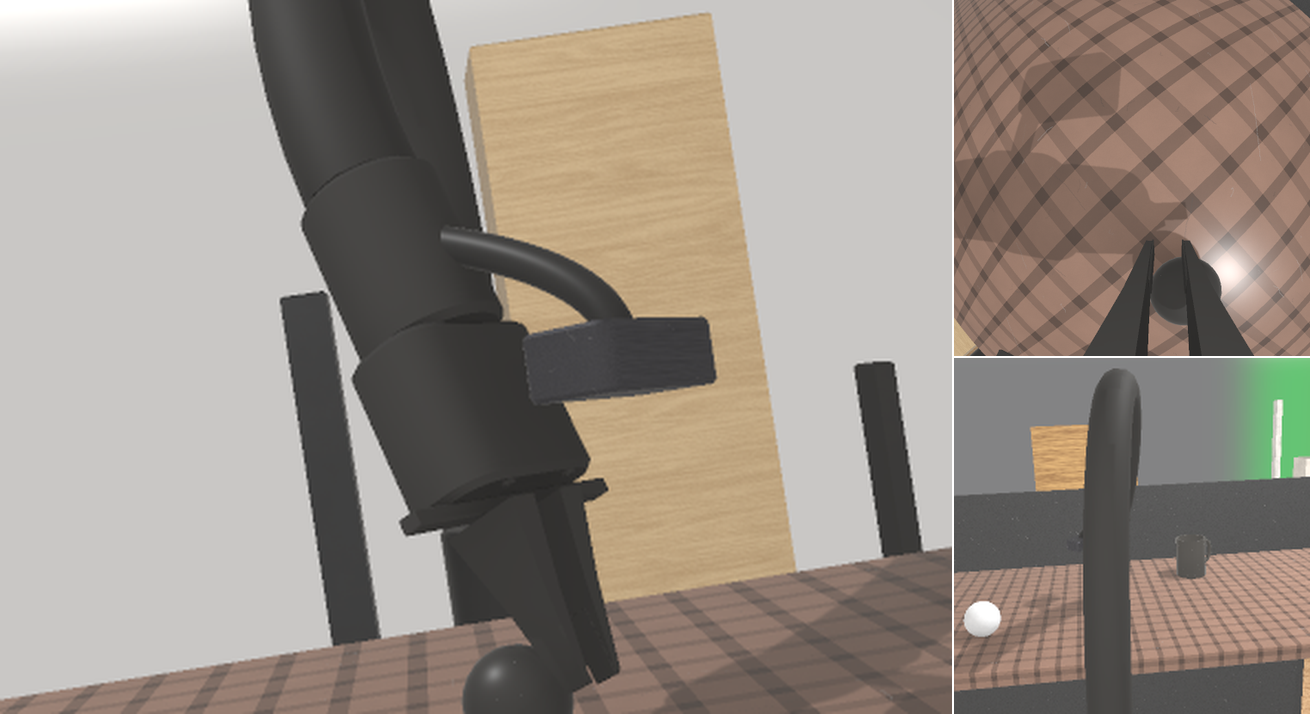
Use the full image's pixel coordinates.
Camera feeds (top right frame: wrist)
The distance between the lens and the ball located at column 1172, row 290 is 7.9 cm.
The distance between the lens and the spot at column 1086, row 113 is 12.6 cm.
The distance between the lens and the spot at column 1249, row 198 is 11.0 cm.
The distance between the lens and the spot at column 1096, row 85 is 12.6 cm.
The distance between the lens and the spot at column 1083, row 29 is 13.3 cm.
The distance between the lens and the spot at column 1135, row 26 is 12.7 cm.
